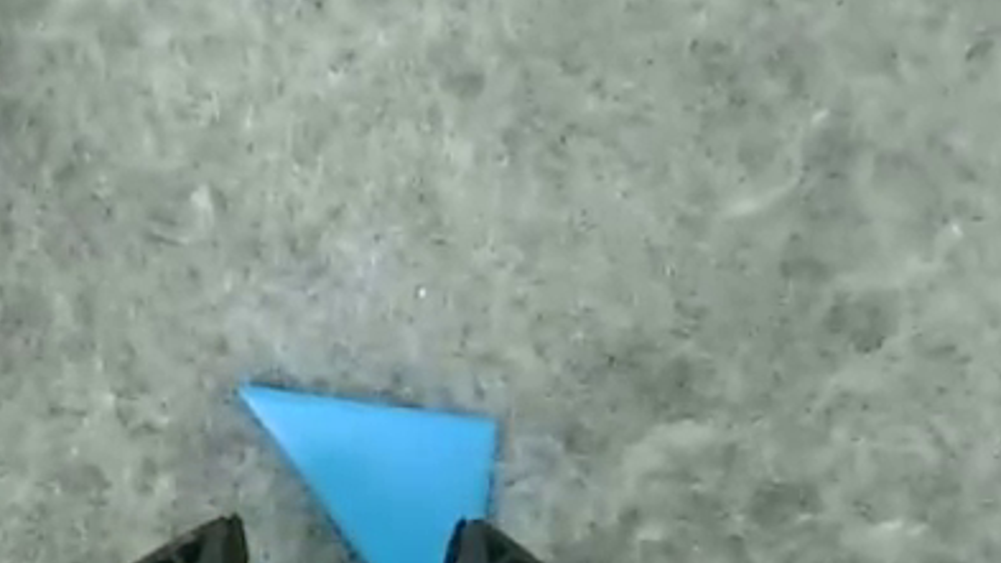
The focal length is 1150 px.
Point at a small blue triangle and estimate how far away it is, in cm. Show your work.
Location: (398, 472)
Opposite edges: (332, 517), (466, 416)
Size in the image = √((466 - 332)² + (517 - 416)²) = 168 px
Real size ≈ 2.2 cm
Depth = focal length · real size / size in the image = 1150 · 2.2 / 168 = 15.1 cm
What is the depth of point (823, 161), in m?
0.169
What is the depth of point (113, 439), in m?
0.151
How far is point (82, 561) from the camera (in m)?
0.149
